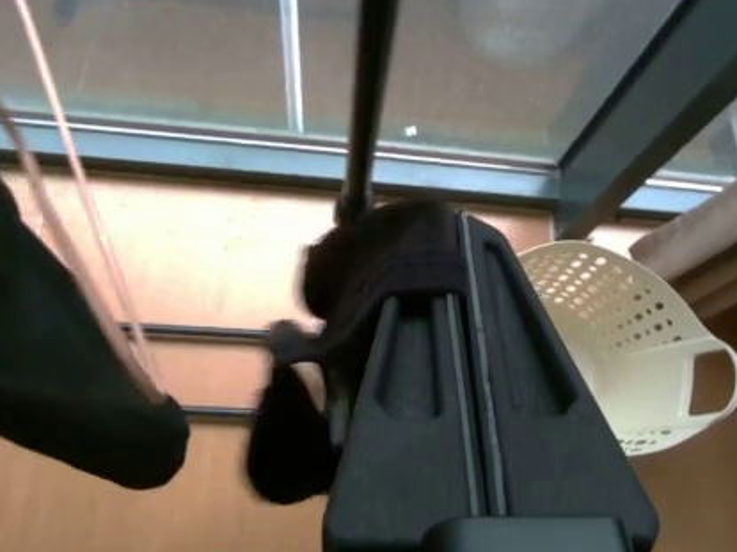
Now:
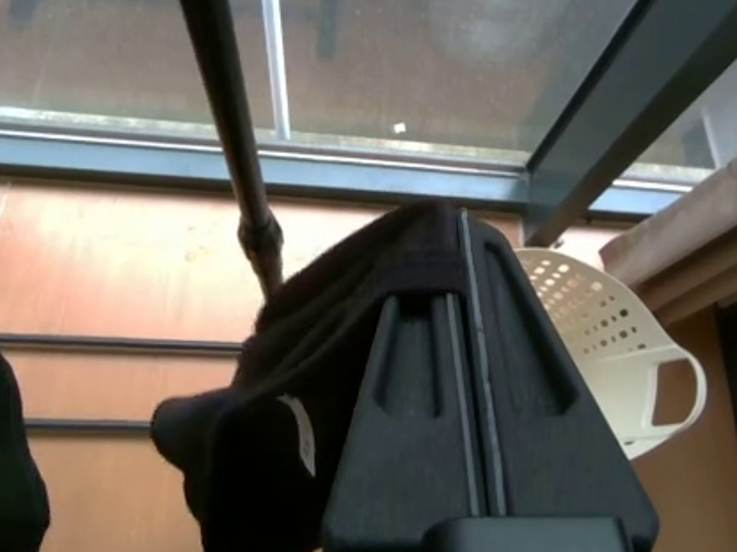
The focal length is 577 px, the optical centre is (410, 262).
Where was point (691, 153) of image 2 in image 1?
[720, 155]
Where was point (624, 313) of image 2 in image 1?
[659, 306]
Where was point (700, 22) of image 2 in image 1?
out of view
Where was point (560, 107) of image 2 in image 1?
[595, 104]
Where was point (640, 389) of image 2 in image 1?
[676, 380]
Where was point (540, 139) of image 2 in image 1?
[573, 138]
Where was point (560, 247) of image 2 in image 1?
[594, 242]
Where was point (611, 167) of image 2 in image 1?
[644, 167]
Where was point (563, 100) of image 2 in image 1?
[599, 97]
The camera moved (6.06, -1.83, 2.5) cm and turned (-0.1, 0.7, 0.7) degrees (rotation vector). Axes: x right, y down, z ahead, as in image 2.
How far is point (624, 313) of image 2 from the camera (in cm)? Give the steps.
Match in image 1: (659, 306)
Lens distortion: small
With the camera's turn undone = (659, 306) rotated by (0.1, -0.7, -0.7) degrees = (651, 302)
Disparity in x = 651 - 624 = 27 px
Pixels from centre = 651 - 410 = 241 px
Depth = (focal length · move right - pixels from centre · move ahead) / disparity = (577 · 6.06 - 241 · 2.5) / 27 = (3496.62 - 602.5) / 27 = 2894.12 / 27 = 107.2 cm
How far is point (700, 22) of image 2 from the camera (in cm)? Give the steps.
Match in image 1: out of view, so can't triangulate
Estimated depth ≈ 76.2 cm
